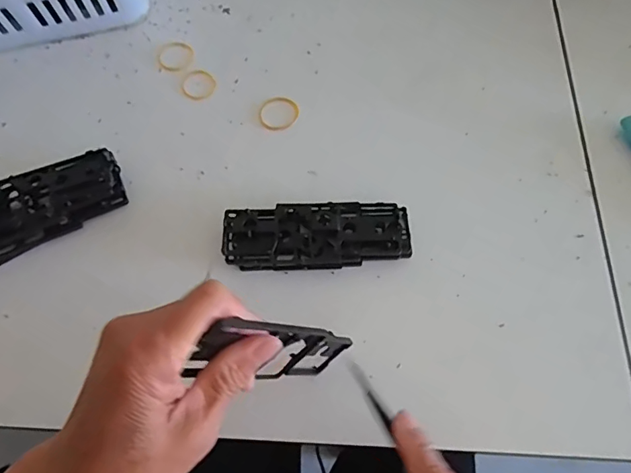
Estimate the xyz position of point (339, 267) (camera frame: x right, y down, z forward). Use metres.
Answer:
(0.016, 0.021, 0.331)

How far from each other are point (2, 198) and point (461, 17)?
0.402m

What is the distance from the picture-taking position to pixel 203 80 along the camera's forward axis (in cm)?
41.4

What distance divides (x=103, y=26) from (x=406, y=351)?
37.3 cm

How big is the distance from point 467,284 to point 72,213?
281 millimetres

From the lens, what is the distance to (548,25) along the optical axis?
429 millimetres

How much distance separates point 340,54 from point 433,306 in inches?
9.03

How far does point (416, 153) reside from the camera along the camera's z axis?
382 mm

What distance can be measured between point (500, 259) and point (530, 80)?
167 mm

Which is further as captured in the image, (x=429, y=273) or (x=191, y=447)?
(x=429, y=273)

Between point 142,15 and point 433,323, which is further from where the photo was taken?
point 142,15

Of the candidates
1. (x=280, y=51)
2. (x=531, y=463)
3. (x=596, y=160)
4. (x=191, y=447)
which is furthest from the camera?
(x=531, y=463)

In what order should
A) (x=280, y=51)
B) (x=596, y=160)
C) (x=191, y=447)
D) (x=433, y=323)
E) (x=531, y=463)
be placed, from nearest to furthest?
(x=191, y=447) → (x=433, y=323) → (x=596, y=160) → (x=280, y=51) → (x=531, y=463)

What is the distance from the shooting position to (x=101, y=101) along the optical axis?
40.2 cm

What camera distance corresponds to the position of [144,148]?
385 mm

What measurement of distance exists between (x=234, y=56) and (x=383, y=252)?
0.729 feet

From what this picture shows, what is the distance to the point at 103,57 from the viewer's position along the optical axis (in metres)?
0.421

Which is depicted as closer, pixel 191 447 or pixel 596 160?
pixel 191 447

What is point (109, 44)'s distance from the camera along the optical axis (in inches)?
16.85

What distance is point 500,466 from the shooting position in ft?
2.964

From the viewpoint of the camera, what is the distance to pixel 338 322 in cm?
32.7

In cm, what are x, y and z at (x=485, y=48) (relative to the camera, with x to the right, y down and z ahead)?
(14.7, -16.2, 42.0)

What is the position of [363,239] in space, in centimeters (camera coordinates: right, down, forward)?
(3.3, 0.2, 33.2)
